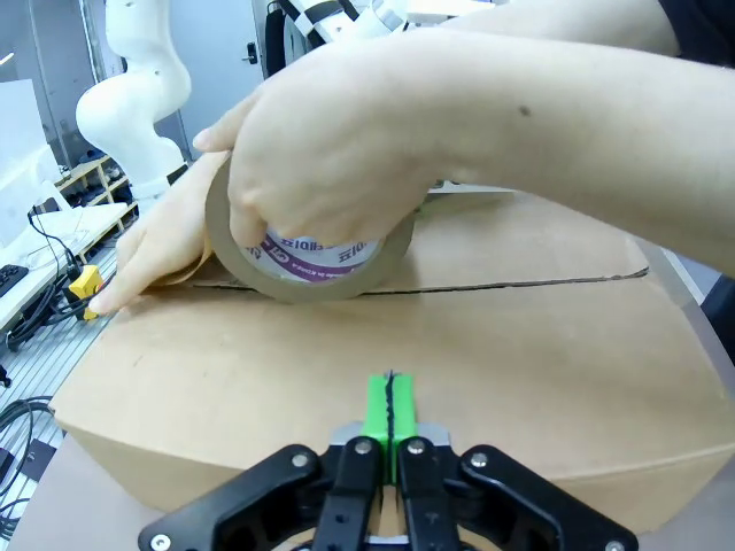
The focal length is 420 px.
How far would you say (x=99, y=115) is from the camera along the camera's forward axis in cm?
48.0

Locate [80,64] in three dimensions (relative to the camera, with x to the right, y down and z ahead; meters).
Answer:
(-2.380, -1.838, 2.446)

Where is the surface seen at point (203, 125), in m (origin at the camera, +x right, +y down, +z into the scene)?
(-1.629, -1.597, 3.655)

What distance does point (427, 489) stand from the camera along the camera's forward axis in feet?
0.296

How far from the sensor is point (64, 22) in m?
2.119

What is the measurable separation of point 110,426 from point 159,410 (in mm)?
29

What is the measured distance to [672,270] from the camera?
0.380m

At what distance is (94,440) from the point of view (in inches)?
6.73

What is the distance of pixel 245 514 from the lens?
8.3cm

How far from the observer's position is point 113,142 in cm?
53.2

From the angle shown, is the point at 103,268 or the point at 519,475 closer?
the point at 519,475

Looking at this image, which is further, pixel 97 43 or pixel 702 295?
pixel 97 43

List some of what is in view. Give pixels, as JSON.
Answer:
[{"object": "tape roll", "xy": [308, 254]}]

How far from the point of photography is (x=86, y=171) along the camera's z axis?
2345 mm

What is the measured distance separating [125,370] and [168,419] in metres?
0.053

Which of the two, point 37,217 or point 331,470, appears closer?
point 331,470

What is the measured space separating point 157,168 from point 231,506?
0.685 m

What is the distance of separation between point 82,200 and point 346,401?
319.3 cm
